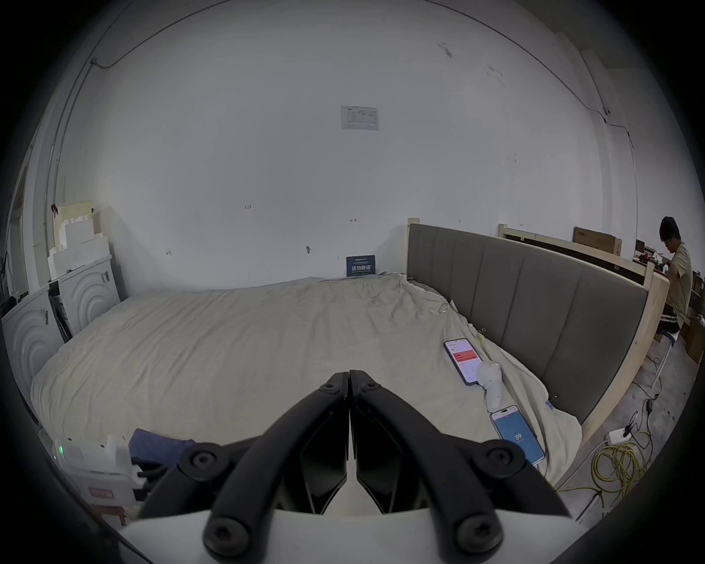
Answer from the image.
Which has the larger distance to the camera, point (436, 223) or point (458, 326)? point (436, 223)
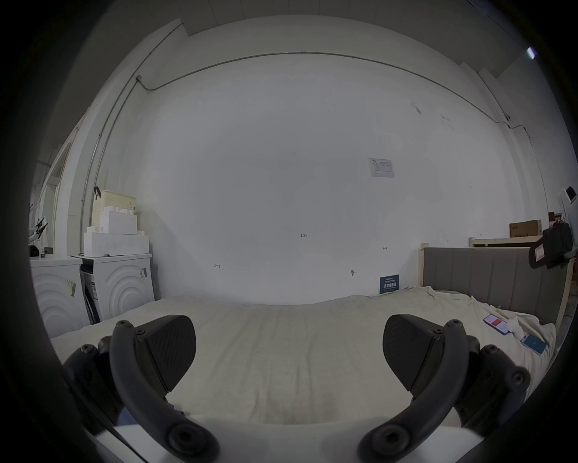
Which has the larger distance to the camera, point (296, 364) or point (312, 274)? point (312, 274)
